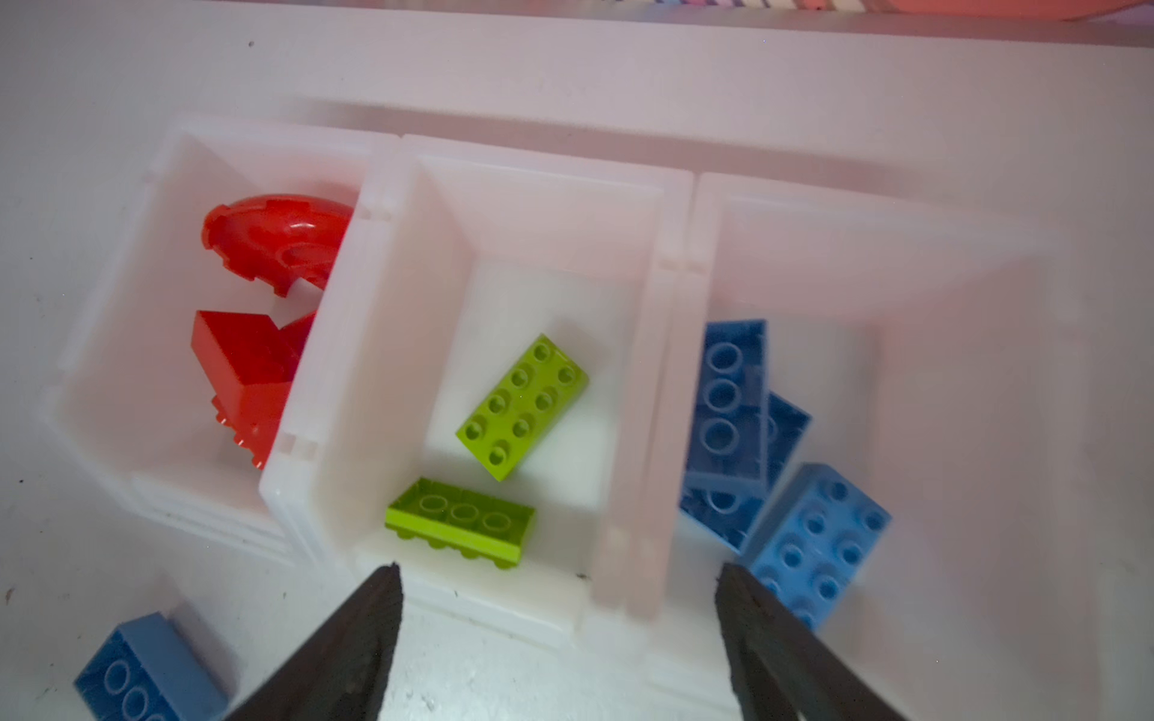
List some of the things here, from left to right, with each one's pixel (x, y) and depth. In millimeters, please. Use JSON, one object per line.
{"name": "white plastic bin", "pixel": [130, 398], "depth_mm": 189}
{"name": "blue toy brick", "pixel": [143, 671], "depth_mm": 194}
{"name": "red plastic toy piece", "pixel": [250, 363], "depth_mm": 186}
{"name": "red plastic toy piece", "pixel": [277, 240], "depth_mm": 197}
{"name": "white plastic bin", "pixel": [470, 253], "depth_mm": 228}
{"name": "green toy brick", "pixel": [475, 524], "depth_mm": 188}
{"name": "green toy brick", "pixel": [531, 396], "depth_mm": 195}
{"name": "blue toy brick", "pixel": [726, 453], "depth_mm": 150}
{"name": "blue toy brick", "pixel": [731, 517], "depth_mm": 173}
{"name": "blue toy brick", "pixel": [787, 423], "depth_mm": 176}
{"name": "blue toy brick", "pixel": [814, 539], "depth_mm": 167}
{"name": "white plastic bin", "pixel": [935, 355], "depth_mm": 164}

